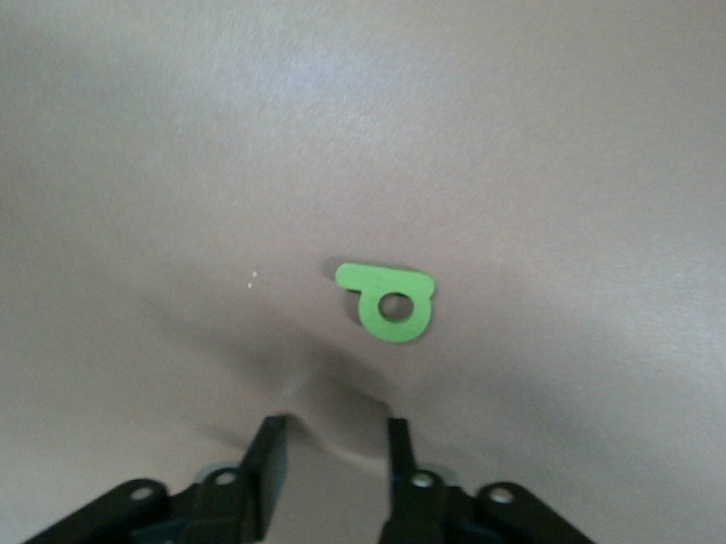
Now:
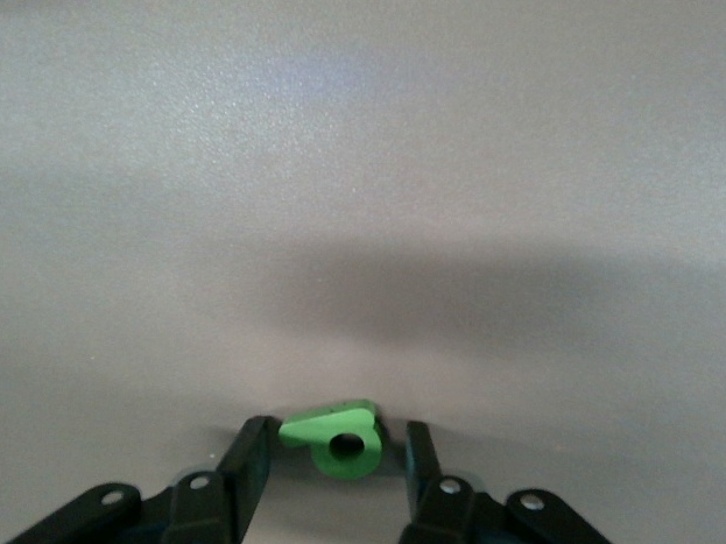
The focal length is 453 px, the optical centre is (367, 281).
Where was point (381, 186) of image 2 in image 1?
[527, 77]
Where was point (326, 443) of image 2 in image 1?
[380, 295]
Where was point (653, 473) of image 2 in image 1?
[651, 442]
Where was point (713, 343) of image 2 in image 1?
out of view
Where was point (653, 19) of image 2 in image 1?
out of view
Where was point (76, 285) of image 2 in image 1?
[195, 52]
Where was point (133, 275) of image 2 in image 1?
[257, 64]
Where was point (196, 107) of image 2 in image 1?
out of view
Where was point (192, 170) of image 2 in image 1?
out of view
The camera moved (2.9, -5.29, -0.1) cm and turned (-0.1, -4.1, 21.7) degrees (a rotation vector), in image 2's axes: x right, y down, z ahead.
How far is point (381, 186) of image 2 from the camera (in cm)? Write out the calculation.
In image 1: (527, 77)
Lens distortion: small
With the camera's turn undone = (527, 77) rotated by (0.1, 4.1, -21.7) degrees = (474, 20)
Shift in y = 20 - 186 = -166 px
Pixels from centre = 20 - 281 = -261 px
Depth = (focal length * move down - pixels from centre * move ahead) / shift = (453 * (-5.29) - (-261) * (-0.1)) / (-166) = (-2396.37 - 26.1) / (-166) = -2422.47 / (-166) = 14.6 cm
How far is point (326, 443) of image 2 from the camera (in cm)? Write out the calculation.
In image 1: (380, 295)
Lens distortion: small
With the camera's turn undone = (380, 295) rotated by (0.1, 4.1, -21.7) degrees = (416, 282)
Shift in y = 282 - 443 = -161 px
Pixels from centre = 282 - 281 = 1 px
Depth = (focal length * move down - pixels from centre * move ahead) / shift = (453 * (-5.29) - 1 * (-0.1)) / (-161) = (-2396.37 - (-0.1)) / (-161) = -2396.27 / (-161) = 14.9 cm
